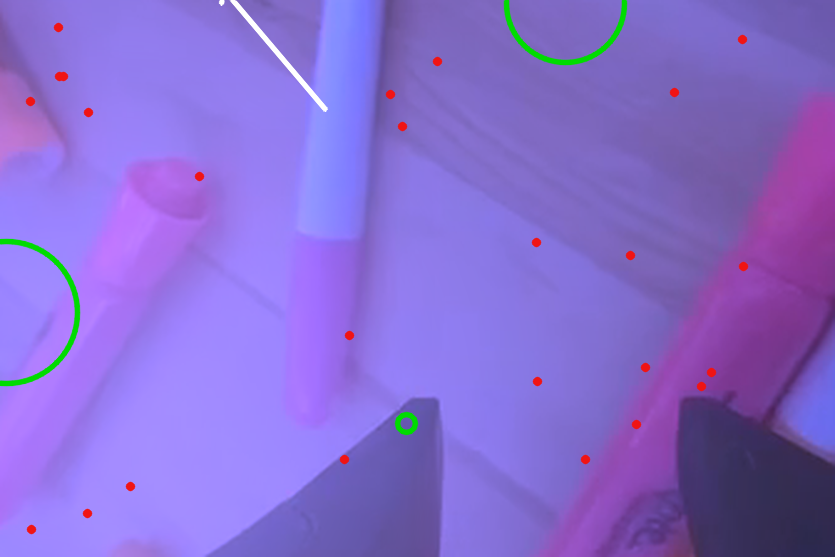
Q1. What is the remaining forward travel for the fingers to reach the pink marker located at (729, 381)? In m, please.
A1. 0.007 m

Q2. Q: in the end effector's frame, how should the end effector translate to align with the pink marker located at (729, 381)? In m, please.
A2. right by 0.025 m, then up by 0.003 m

